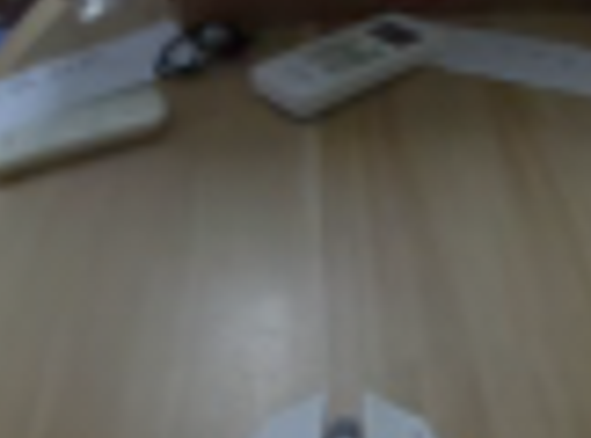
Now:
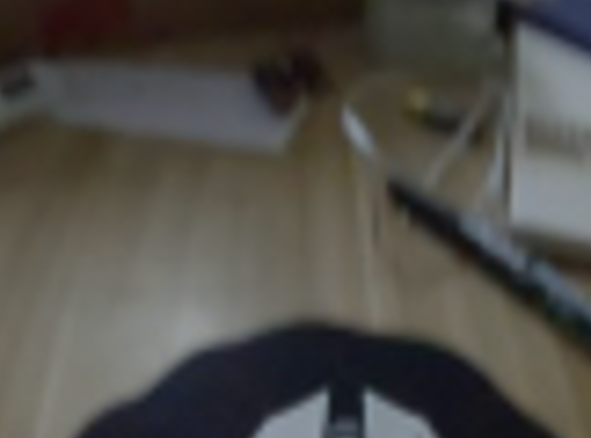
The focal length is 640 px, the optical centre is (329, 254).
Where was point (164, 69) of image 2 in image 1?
[515, 35]
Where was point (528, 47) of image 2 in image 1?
out of view
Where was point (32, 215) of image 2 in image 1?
[503, 153]
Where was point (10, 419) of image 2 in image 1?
out of view
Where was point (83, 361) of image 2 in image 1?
out of view
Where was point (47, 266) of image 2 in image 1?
[557, 197]
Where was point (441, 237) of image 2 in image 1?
out of view
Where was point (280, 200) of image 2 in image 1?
out of view
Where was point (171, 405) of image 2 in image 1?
out of view
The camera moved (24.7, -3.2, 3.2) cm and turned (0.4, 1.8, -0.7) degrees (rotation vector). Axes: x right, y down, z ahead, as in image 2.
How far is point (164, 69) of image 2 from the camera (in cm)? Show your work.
In image 1: (515, 35)
Lens distortion: too large to triangulate
Depth ≈ 42.9 cm
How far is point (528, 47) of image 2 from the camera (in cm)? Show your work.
In image 1: out of view, so can't triangulate
Depth ≈ 42.3 cm
